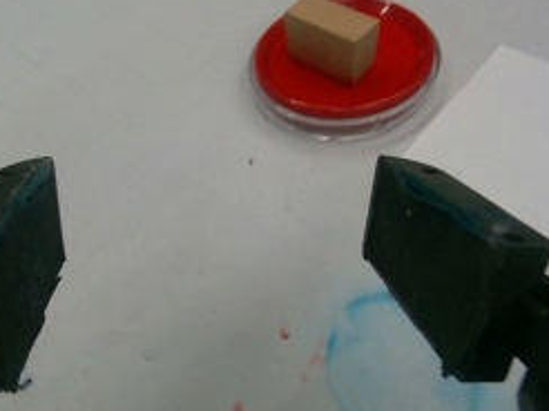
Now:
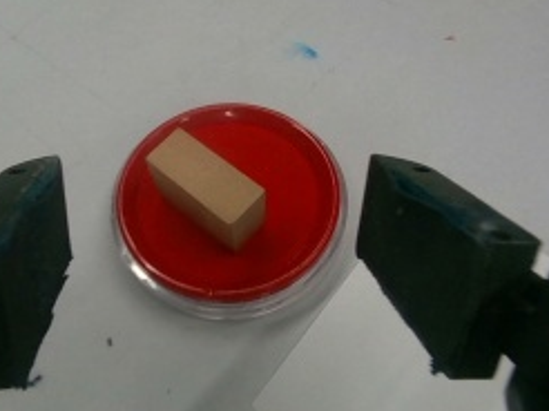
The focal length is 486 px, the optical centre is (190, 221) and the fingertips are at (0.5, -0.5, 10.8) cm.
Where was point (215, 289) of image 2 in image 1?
[337, 106]
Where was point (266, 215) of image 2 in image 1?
[376, 58]
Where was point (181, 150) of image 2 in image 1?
[312, 4]
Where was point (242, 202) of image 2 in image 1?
[362, 26]
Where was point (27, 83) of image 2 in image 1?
[169, 9]
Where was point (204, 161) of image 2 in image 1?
[330, 6]
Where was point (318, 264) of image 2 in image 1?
[419, 93]
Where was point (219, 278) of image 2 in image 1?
[340, 100]
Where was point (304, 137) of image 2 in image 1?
[402, 11]
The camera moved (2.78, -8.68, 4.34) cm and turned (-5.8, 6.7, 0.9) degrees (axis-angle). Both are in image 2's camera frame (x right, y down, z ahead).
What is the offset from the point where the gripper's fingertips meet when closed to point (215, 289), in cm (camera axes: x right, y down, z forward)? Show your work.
In image 1: (337, 106)
Lens distortion: small
Without the rotation = (337, 106) rotated by (5.8, -6.7, -0.9) degrees = (278, 55)
Parallax in y = 55 - 289 = -234 px
Pixels from centre = 55 - 221 = -166 px
Depth = (focal length * move down - pixels from centre * move ahead) / parallax = (486 * (-8.68) - (-166) * 4.34) / (-234) = (-4218.48 - (-720.44)) / (-234) = -3498.04 / (-234) = 14.9 cm
Right of the camera = (x - centre x) * depth / focal length = (215 - 190) * 14.9 / 486 = 0.8 cm
Down from the camera = (y - centre y) * depth / focal length = (289 - 221) * 14.9 / 486 = 2.1 cm
Offset = (right, down, depth) - fingertips = (0.8, 2.1, 14.9) - (0.5, -0.5, 10.8) = (0.3, 2.6, 4.1) cm
Between the fingers? no
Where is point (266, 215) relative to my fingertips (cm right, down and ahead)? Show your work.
In image 1: (376, 58)
Lens distortion: small
Without the rotation = (376, 58) rotated by (5.8, -6.7, -0.9) degrees = (316, 6)
Parallax in y = 6 - 215 = -209 px
Pixels from centre = 6 - 221 = -215 px
Depth = (focal length * move down - pixels from centre * move ahead) / parallax = (486 * (-8.68) - (-215) * 4.34) / (-209) = (-4218.48 - (-933.1)) / (-209) = -3285.38 / (-209) = 15.7 cm
Right of the camera = (x - centre x) * depth / focal length = (266 - 190) * 15.7 / 486 = 2.5 cm
Down from the camera = (y - centre y) * depth / focal length = (215 - 221) * 15.7 / 486 = -0.2 cm
Offset = (right, down, depth) - fingertips = (2.5, -0.2, 15.7) - (0.5, -0.5, 10.8) = (2.0, 0.3, 4.9) cm
Between the fingers? no
